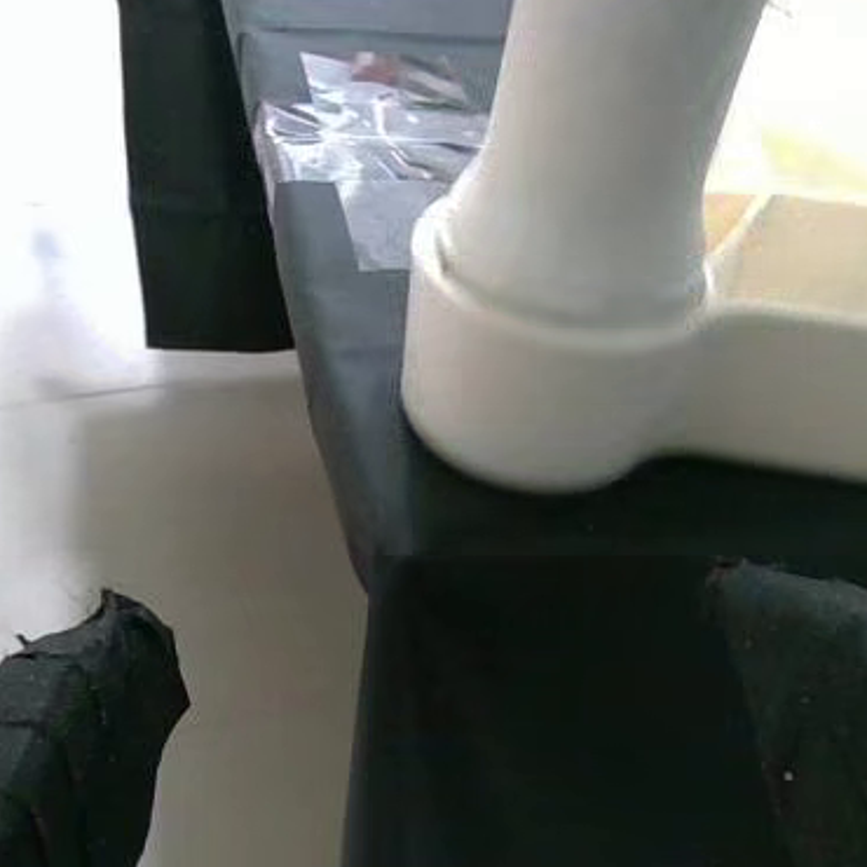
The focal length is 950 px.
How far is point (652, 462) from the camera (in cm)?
19.0
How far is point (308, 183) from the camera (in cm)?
27.4
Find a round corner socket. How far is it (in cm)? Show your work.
Location: (530, 401)
Opposite edges: (409, 315), (672, 437)
Size in the image = sqrt((672 - 409)^2 + (437 - 315)^2) = 290 px
True size: about 5.6 cm
Distance = focal length * true size / size in the image = 950 * 5.6 / 290 = 18.3 cm
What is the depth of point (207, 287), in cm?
94.7
